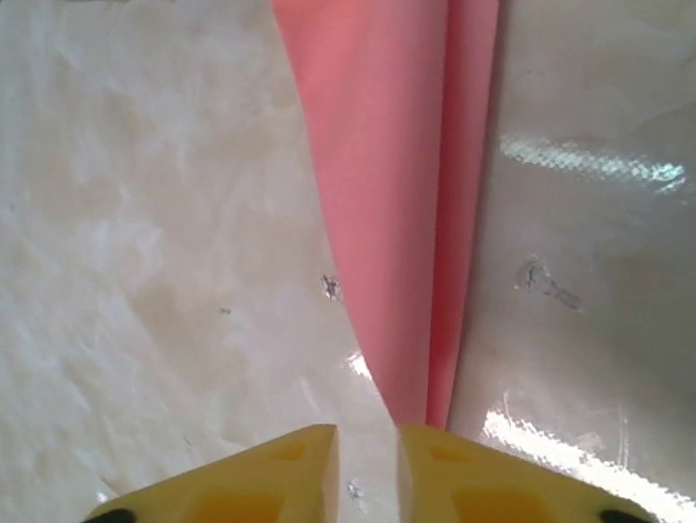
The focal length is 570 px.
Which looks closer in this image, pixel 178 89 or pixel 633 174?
pixel 633 174

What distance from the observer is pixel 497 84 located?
11.5cm

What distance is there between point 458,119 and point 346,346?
6.4cm

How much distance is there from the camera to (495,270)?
121mm

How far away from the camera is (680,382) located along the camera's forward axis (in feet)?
0.335

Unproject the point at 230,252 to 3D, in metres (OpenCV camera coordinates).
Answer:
(-0.035, -0.003, 0.169)

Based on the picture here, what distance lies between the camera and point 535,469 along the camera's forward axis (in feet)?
0.240

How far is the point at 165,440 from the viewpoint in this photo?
199 millimetres

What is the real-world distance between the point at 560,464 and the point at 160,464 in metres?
0.142

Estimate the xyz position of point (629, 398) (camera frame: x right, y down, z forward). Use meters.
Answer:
(0.054, 0.026, 0.108)

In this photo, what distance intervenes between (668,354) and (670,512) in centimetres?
3.1

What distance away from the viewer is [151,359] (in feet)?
0.651

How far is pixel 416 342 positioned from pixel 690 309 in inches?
2.15

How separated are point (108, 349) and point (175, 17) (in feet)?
0.397

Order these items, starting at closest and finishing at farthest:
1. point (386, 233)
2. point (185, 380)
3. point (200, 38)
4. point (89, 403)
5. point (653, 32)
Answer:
point (653, 32)
point (386, 233)
point (200, 38)
point (185, 380)
point (89, 403)

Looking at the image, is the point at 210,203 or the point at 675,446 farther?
the point at 210,203

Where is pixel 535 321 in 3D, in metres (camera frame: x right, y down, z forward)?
(0.039, 0.012, 0.117)

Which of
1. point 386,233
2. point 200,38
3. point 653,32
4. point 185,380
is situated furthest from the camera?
point 185,380

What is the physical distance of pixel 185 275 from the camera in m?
0.182

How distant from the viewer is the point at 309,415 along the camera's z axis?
0.158 metres

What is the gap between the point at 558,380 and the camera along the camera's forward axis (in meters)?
0.115

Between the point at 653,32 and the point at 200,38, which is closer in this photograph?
the point at 653,32

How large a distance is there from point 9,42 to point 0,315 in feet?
0.397
